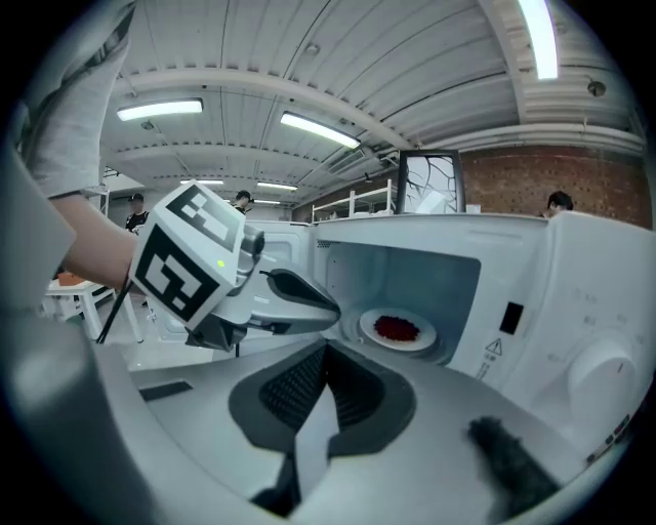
[request] In this photo, does the spot at pixel (282,169) lie less than 700cm from the point the shot was taken from?
A) Yes
B) No
[reply] A
[request] How far away does the spot at pixel (468,218) sit from the point where this was shot?
A) 2cm
B) 17cm
C) 5cm
D) 9cm
[reply] D
[request] does the camera sit more than 200cm from the spot at pixel (297,178)
A) Yes
B) No
[reply] A
